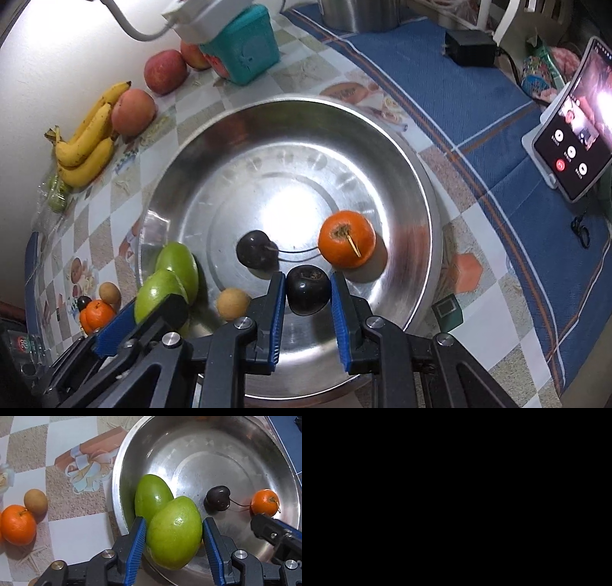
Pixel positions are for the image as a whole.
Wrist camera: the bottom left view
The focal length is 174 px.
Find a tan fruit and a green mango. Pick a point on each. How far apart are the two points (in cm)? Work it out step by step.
Tan fruit: at (35, 501), depth ≈ 12.4 cm
Green mango: at (152, 496), depth ≈ 14.6 cm
Difference in the image plane ≈ 11.1 cm
Depth difference = 14.6 - 12.4 = 2.2 cm
Distance = √(difference in the image plane² + depth difference²) = √(11.1² + 2.2²) = 11.3 cm
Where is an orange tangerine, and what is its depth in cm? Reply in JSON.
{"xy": [265, 502], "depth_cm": 17.9}
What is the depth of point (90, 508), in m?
0.16
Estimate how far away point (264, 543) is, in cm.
18.4
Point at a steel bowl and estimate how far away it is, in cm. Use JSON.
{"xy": [277, 451], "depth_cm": 21.6}
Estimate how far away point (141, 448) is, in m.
0.18
